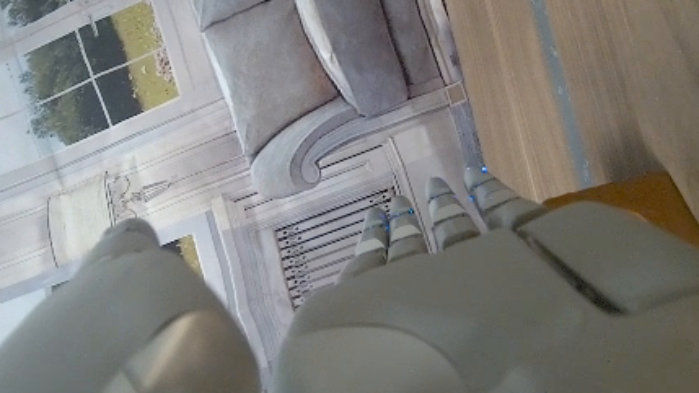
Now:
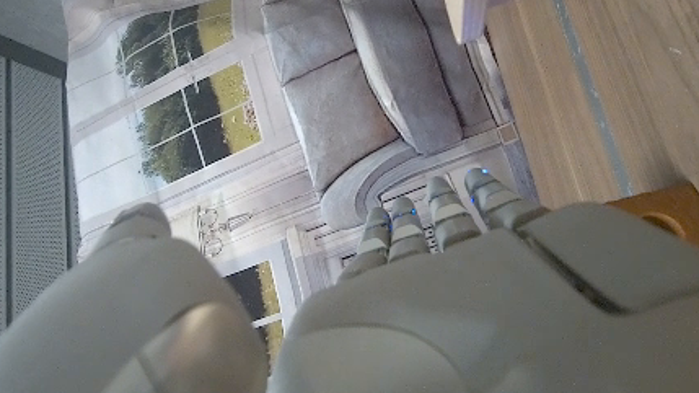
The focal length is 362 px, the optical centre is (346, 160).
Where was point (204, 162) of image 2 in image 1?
[110, 120]
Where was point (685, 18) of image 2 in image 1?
out of view
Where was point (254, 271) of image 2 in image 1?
[176, 246]
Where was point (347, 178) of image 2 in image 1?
[281, 141]
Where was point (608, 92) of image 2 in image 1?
[570, 50]
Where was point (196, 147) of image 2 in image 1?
[98, 102]
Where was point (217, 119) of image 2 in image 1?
[123, 69]
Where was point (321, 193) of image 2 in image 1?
[251, 158]
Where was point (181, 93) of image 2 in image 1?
[76, 36]
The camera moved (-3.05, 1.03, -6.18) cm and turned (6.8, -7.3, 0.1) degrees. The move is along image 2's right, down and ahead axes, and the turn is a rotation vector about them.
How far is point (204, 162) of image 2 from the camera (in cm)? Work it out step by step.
Match in image 1: (110, 120)
Lens distortion: small
Without the rotation = (110, 120) rotated by (-6.8, 7.3, -0.1) degrees = (172, 165)
Parallax in x = 172 - 204 = -32 px
Pixels from centre = 172 - 346 = -174 px
Depth = (focal length * move right - pixels from centre * move ahead) / parallax = (362 * (-3.05) - (-174) * (-6.18)) / (-32) = (-1104.1 - 1075.32) / (-32) = -2179.42 / (-32) = 68.1 cm
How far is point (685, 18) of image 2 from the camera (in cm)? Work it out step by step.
Match in image 1: out of view, so can't triangulate
Depth: about 17.9 cm
